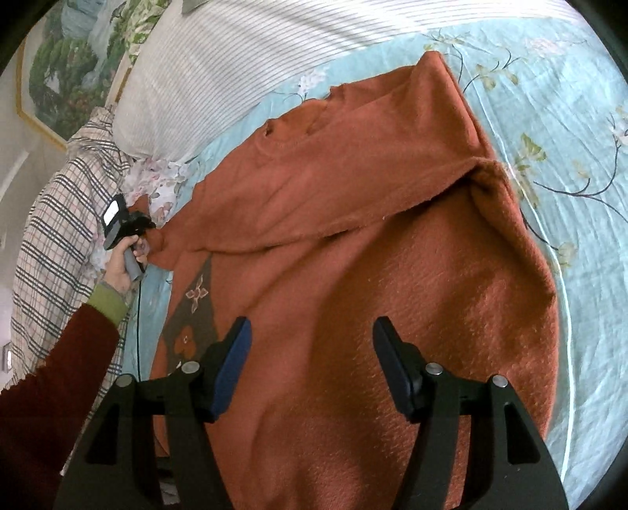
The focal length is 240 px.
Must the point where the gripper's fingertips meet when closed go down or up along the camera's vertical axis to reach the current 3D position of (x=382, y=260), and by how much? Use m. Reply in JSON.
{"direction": "up", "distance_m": 0.036}

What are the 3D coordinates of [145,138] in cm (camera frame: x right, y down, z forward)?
(-50.5, -36.9, 54.0)

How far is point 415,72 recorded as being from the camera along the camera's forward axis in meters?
0.190

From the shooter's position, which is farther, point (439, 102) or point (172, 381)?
point (439, 102)

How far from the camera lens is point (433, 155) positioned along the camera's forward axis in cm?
16.8

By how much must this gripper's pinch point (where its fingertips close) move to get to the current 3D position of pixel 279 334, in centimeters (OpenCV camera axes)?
(-2.9, 2.8, 7.0)

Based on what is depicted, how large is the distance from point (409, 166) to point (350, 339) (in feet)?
0.481

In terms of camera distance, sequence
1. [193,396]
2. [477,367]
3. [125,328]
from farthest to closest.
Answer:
[125,328], [477,367], [193,396]

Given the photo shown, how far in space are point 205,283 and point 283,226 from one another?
14.8 cm

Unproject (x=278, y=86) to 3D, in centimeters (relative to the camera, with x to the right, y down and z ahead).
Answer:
(-6.8, -35.7, 40.3)

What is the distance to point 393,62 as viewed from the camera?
0.255 m

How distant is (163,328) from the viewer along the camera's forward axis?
352mm

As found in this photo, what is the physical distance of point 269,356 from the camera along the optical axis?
190 mm

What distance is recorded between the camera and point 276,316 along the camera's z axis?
0.211 metres

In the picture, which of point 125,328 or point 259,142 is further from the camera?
point 125,328

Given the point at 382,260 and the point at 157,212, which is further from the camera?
the point at 157,212

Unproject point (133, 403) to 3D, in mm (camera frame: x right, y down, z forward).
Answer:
(-58, 47, 52)

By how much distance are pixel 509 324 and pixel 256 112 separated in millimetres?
539

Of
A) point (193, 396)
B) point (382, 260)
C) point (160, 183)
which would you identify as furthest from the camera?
point (160, 183)

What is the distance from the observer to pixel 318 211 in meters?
0.245

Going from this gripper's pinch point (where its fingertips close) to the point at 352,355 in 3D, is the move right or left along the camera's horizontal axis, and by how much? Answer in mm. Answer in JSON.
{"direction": "right", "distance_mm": 25}

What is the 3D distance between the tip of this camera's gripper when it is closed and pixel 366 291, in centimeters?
5.3

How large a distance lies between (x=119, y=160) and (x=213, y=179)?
0.564 metres

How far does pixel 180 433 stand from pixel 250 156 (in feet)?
1.303

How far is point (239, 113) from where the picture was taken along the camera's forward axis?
0.473 metres

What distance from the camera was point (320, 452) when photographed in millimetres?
120

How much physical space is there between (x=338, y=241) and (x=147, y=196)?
64.3 centimetres
